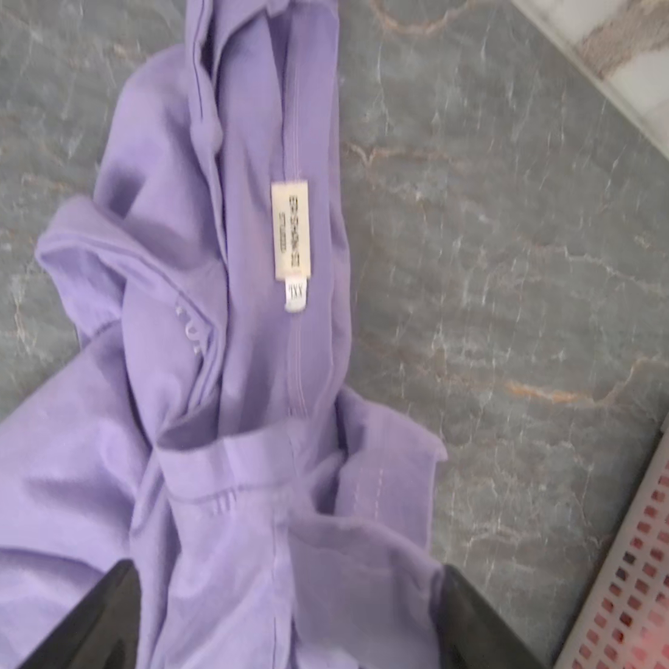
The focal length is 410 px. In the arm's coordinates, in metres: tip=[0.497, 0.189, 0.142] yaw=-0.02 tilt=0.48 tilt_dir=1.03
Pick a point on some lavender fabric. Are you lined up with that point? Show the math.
Lavender fabric: pixel (196, 455)
Going straight down, the gripper lands at: (243, 495)
Error right in the picture ≈ -0.016 m
Error up in the picture ≈ 0.014 m
Picture right, in the arm's axes = (cos(yaw), sin(yaw)) = (cos(-0.02), sin(-0.02)) = (1.000, -0.020)
Picture up, in the arm's axes = (-sin(yaw), cos(yaw)) = (0.020, 1.000)
Move = error right * picture right + error up * picture up = -0.016 * (1.000, -0.020) + 0.014 * (0.020, 1.000) = (-0.016, 0.014) m
New position = tip + move = (0.497, 0.189) + (-0.016, 0.014) = (0.481, 0.203) m
Length of the move = sqrt((-0.016)^2 + 0.014^2) = 0.021 m
Lined up (within 0.02 m)? 0.021 >= 0.02, so no
